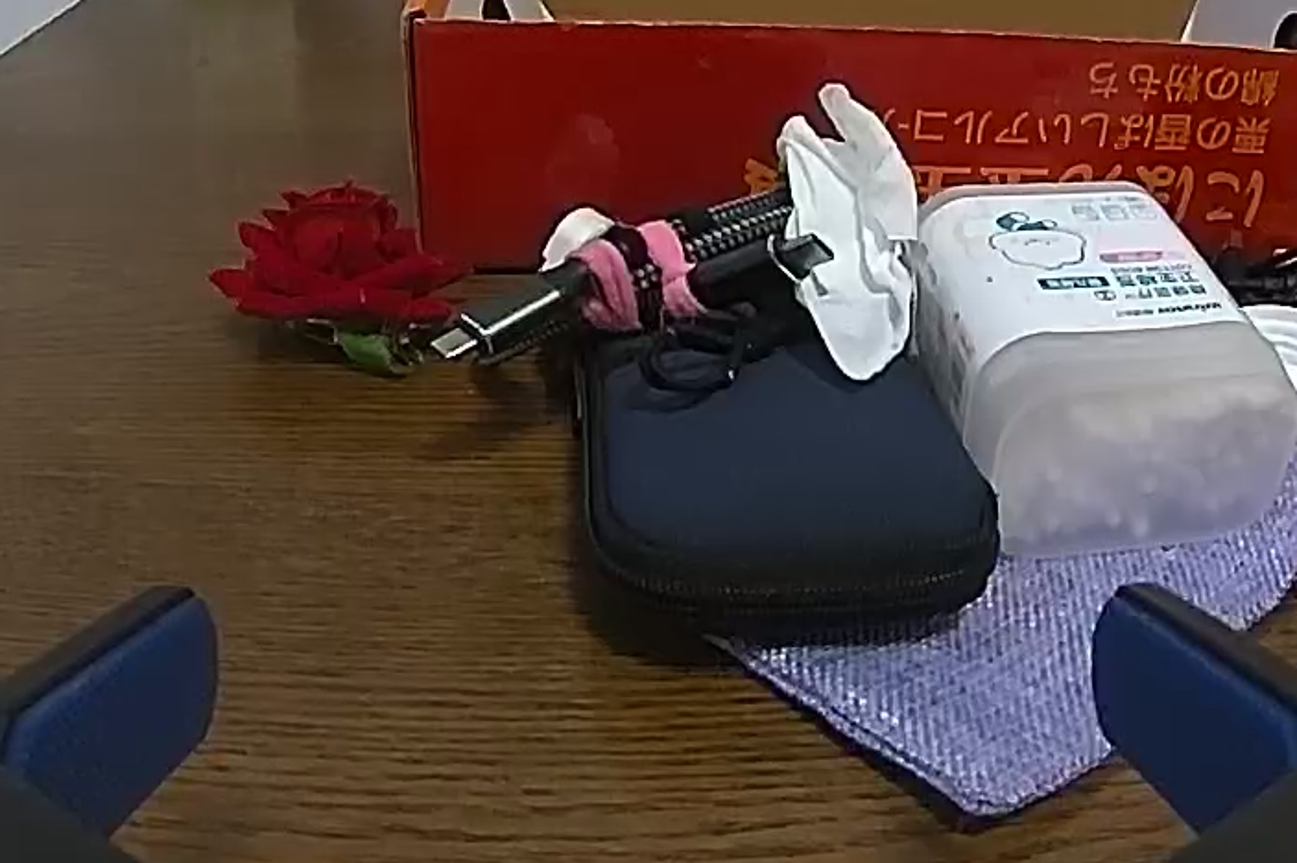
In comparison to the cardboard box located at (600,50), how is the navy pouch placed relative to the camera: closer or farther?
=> closer
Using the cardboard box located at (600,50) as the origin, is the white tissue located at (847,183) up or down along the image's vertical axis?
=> down
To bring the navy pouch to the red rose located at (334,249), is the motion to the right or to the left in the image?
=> left
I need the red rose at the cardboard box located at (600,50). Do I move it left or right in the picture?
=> right
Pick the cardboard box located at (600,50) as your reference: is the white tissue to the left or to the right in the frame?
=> right
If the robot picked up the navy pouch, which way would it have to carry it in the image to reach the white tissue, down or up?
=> up
